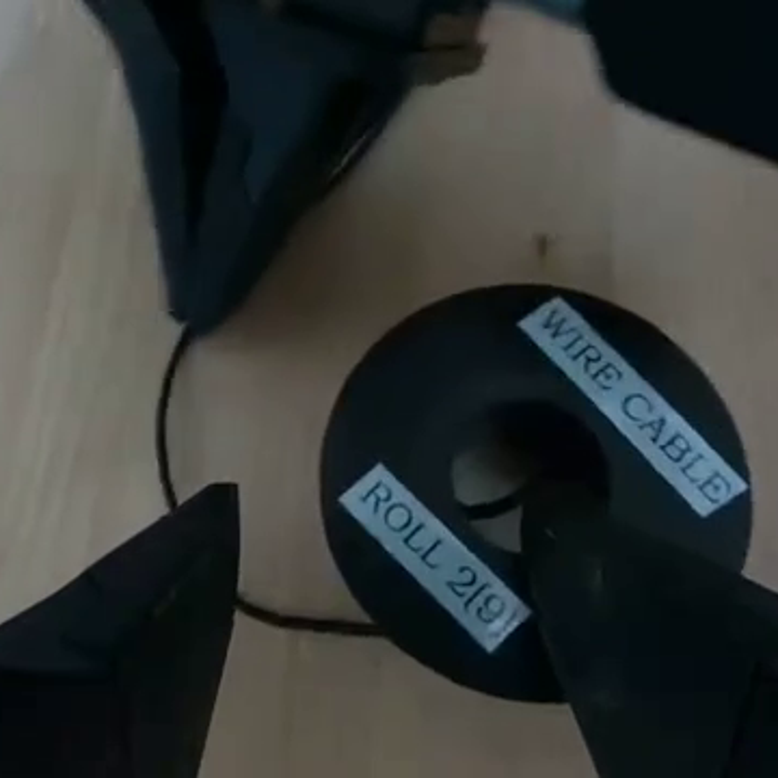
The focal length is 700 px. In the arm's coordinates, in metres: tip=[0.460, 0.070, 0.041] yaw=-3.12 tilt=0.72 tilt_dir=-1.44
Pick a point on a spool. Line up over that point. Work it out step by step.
Spool: pixel (400, 411)
Spot straight below the gripper: (383, 516)
Offset right in the picture ~ 0.003 m
Offset up in the picture ~ 0.016 m
Picture right, in the arm's axes = (cos(yaw), sin(yaw)) = (cos(-3.12), sin(-3.12)) = (-1.000, -0.022)
Picture up, in the arm's axes = (-sin(yaw), cos(yaw)) = (0.022, -1.000)
Move = offset right * picture right + offset up * picture up = 0.003 * (-1.000, -0.022) + 0.016 * (0.022, -1.000) = (-0.003, -0.016) m
Target = tip + move = (0.460, 0.070) + (-0.003, -0.016) = (0.457, 0.054) m
Length of the move = sqrt((-0.003)**2 + (-0.016)**2) = 0.016 m
Lined up already (within 0.02 m)? 0.016 < 0.02, so yes
